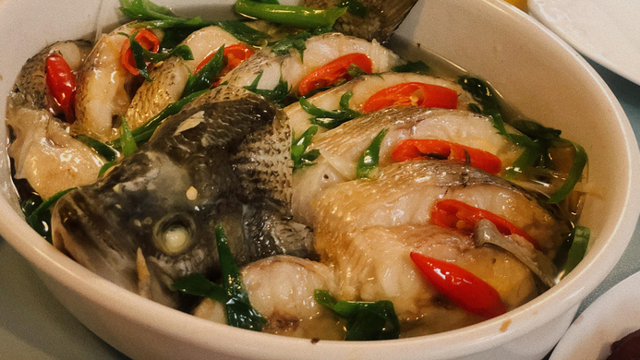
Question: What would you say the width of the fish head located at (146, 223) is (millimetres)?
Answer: 59 millimetres.

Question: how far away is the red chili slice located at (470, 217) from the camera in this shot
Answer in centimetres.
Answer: 27.6 centimetres.

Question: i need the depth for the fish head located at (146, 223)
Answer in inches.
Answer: 9.6 inches.

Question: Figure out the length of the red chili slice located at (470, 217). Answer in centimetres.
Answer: 3.9 centimetres.

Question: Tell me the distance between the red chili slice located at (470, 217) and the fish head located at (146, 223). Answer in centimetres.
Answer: 11.2 centimetres.

